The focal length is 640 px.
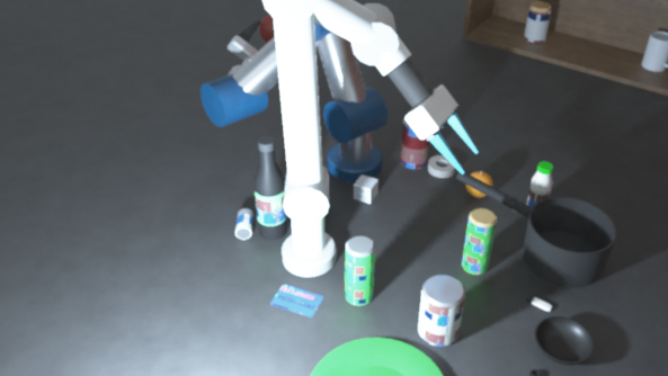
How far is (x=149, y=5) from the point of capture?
2355 millimetres

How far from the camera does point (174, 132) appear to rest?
5.554 feet

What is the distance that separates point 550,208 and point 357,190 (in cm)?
42.1

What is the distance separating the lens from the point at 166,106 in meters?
1.795

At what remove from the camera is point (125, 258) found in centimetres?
133.1

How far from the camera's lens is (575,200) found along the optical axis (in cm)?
131.5

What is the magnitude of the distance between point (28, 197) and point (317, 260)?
0.690 metres

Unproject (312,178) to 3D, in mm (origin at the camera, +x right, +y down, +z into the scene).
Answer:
(-38, -17, 1160)

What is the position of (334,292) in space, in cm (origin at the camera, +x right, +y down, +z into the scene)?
(0.1, 19.9, 125.0)

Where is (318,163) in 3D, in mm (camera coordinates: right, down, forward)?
(-28, -43, 1152)

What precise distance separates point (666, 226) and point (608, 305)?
30.6 cm

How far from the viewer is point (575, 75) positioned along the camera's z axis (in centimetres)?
193.5

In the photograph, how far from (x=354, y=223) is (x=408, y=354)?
0.366 m

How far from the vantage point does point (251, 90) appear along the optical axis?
1.409 meters

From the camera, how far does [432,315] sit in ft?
3.608

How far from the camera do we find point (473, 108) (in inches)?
70.17

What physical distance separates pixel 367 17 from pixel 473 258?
50.9 cm
